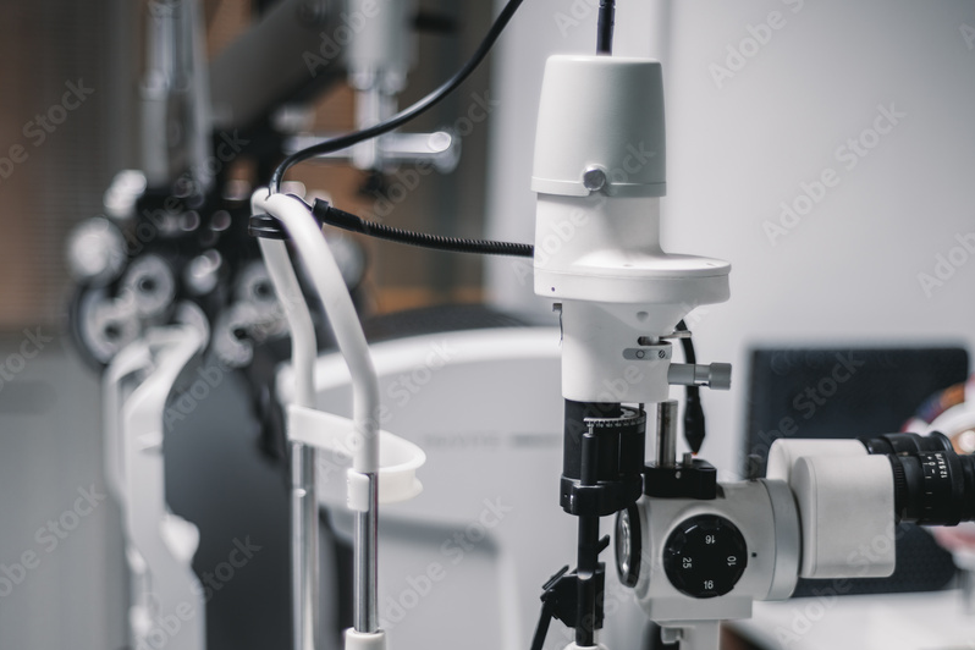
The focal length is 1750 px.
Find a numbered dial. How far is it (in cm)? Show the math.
Location: (705, 556)
Edge pixels: (668, 579), (743, 535)
Apparent span = sqrt((743 - 668)^2 + (579 - 535)^2) = 87 px
Real span ≈ 5.1 cm
Depth = focal length * real span / apparent span = 1750 * 5.1 / 87 = 102.6 cm
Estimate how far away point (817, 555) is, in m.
1.03
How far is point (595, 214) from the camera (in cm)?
96.8
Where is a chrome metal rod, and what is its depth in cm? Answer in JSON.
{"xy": [306, 549], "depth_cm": 108.7}
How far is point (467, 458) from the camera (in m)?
1.33
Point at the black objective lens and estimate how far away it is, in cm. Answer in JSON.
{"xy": [935, 479], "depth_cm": 103.7}
